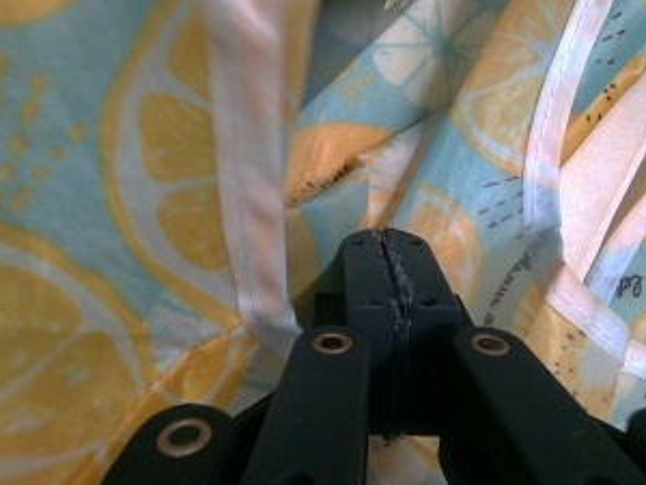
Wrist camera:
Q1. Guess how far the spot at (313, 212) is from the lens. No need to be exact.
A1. 10 cm

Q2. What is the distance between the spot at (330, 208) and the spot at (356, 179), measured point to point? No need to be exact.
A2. 1 cm

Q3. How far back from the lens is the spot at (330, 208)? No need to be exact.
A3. 10 cm

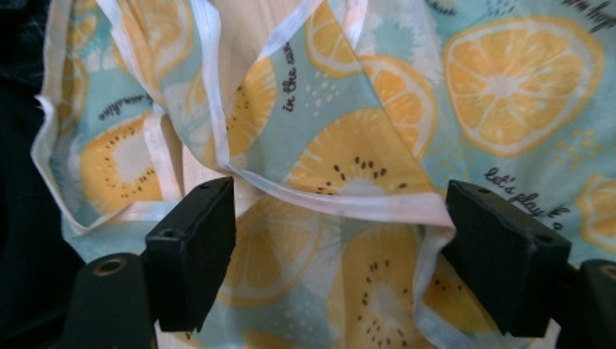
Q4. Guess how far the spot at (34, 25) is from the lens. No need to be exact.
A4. 21 cm

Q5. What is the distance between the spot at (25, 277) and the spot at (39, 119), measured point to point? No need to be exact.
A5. 8 cm

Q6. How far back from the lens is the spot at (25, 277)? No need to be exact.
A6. 15 cm

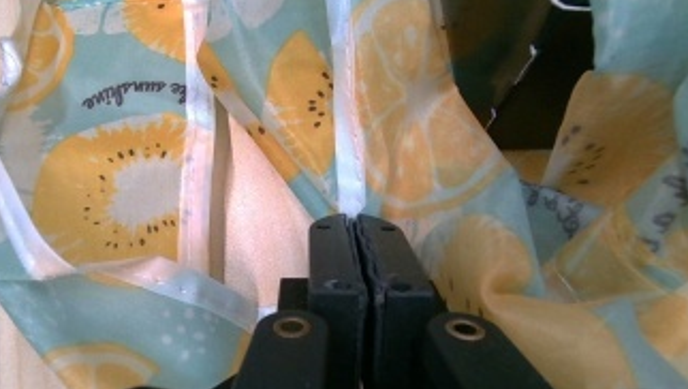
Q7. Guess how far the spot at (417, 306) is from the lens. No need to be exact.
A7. 7 cm

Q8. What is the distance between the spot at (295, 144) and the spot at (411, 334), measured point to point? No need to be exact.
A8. 4 cm

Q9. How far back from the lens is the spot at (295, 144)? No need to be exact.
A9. 9 cm

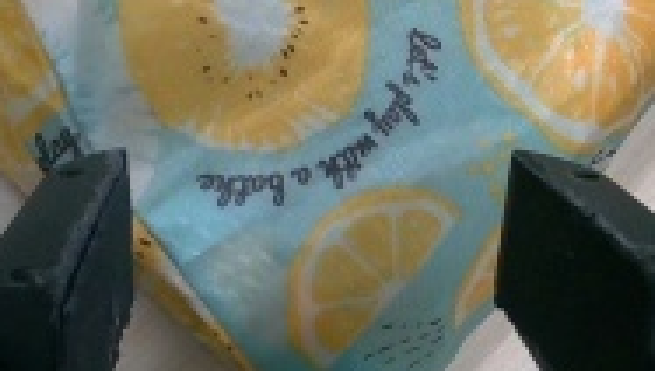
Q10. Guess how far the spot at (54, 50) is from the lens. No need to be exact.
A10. 14 cm

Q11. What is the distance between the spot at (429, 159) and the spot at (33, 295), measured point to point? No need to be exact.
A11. 9 cm

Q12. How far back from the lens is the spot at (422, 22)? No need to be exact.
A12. 14 cm

